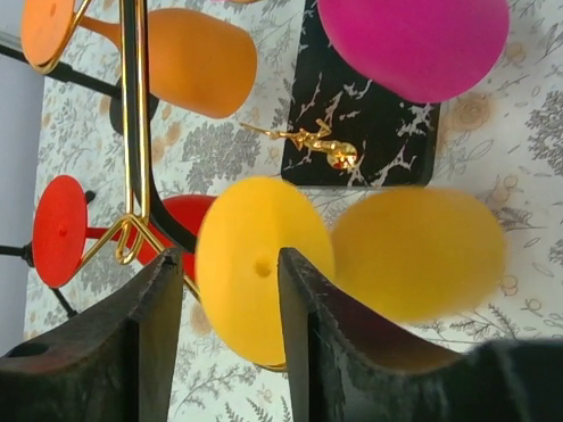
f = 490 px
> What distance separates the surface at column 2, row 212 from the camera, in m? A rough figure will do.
approximately 0.87 m
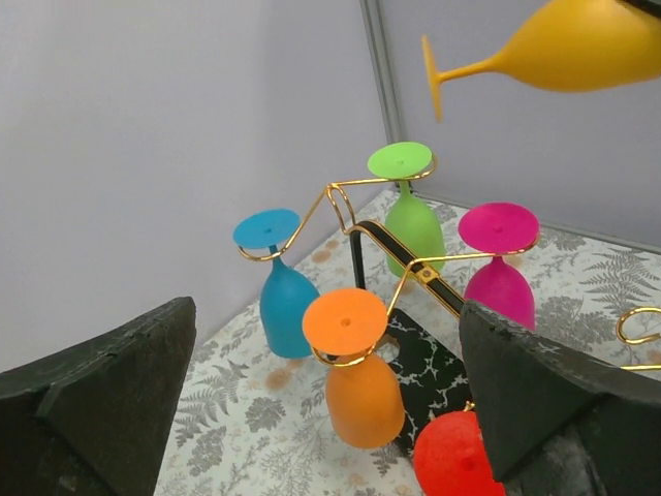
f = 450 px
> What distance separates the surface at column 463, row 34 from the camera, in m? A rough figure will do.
approximately 0.77 m
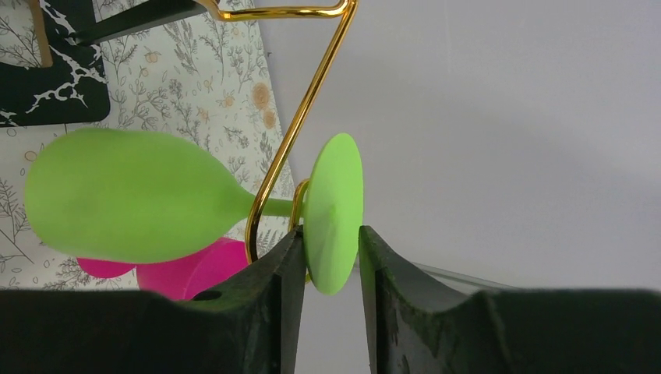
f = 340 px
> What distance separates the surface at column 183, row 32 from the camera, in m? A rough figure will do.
approximately 0.39 m
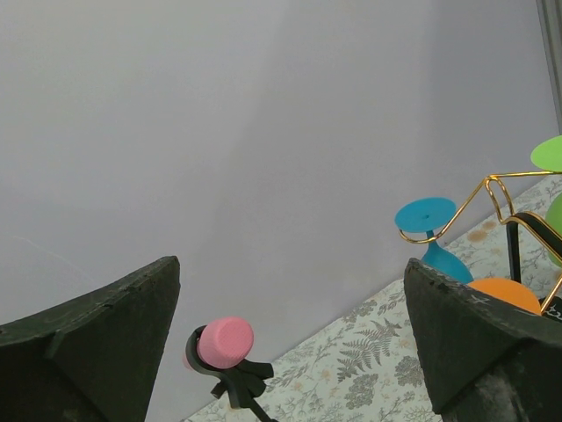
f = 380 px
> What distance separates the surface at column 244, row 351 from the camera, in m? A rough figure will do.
approximately 0.32 m
